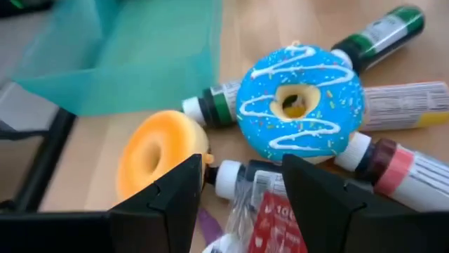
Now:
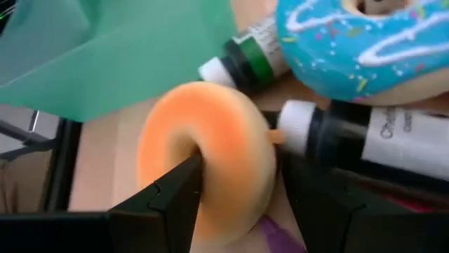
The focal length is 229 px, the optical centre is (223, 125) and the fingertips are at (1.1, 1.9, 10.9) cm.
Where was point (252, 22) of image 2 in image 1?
[228, 79]
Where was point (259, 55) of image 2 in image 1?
[224, 106]
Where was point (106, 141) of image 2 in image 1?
[95, 136]
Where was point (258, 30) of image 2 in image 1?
[228, 90]
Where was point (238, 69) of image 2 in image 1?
[208, 110]
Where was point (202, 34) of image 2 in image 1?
[190, 79]
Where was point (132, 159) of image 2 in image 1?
[115, 155]
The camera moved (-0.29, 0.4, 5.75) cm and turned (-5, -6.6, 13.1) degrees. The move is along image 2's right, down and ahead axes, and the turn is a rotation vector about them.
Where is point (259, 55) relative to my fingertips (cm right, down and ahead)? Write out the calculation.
Match in image 1: (224, 106)
Lens distortion: small
Corrected for the turn = (224, 106) rotated by (5, 6.6, -13.1) degrees = (244, 83)
Disparity in y = 83 - 55 = 28 px
Pixels from centre = 83 - 125 = -42 px
Depth = (focal length × move down - pixels from centre × move ahead) / disparity = (229 × 0.4 - (-42) × 5.75) / 28 = (91.6 - (-241.5)) / 28 = 333.1 / 28 = 11.9 cm
Right of the camera = (x - centre x) × depth / focal length = (259 - 223) × 11.9 / 229 = 1.9 cm
Down from the camera = (y - centre y) × depth / focal length = (55 - 125) × 11.9 / 229 = -3.6 cm
From the fingertips = (right, down, depth) - fingertips = (1.9, -3.6, 11.9) - (1.1, 1.9, 10.9) = (0.8, -5.5, 1.0) cm
Is that point where the fingertips would close? no
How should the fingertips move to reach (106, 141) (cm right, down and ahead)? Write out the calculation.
Match in image 1: (95, 136)
Lens distortion: small
Corrected for the turn = (95, 136) rotated by (5, 6.6, -13.1) degrees = (131, 140)
Disparity in x = 131 - 106 = 25 px
Pixels from centre = 131 - 223 = -92 px
Depth = (focal length × move right - pixels from centre × move ahead) / disparity = (229 × (-0.29) - (-92) × 5.75) / 25 = (-66.41 - (-529)) / 25 = 462.59 / 25 = 18.5 cm
Right of the camera = (x - centre x) × depth / focal length = (106 - 223) × 18.5 / 229 = -9.5 cm
Down from the camera = (y - centre y) × depth / focal length = (141 - 125) × 18.5 / 229 = 1.3 cm
From the fingertips = (right, down, depth) - fingertips = (-9.5, 1.3, 18.5) - (1.1, 1.9, 10.9) = (-10.6, -0.6, 7.6) cm
Is that point where the fingertips would close? no
